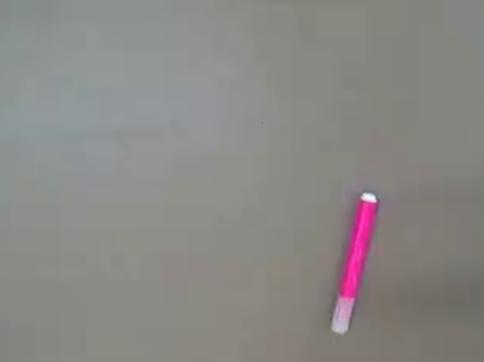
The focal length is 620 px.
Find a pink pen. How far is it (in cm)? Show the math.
Pixel: (352, 262)
Edge pixels: (338, 332), (371, 194)
Apparent size = √((371 - 338)² + (332 - 194)²) = 142 px
True size ≈ 13.2 cm
Distance from the camera = focal length × true size / apparent size = 620 × 13.2 / 142 = 57.6 cm
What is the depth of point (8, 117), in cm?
56.5
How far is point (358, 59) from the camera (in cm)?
54.4
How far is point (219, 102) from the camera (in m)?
0.56
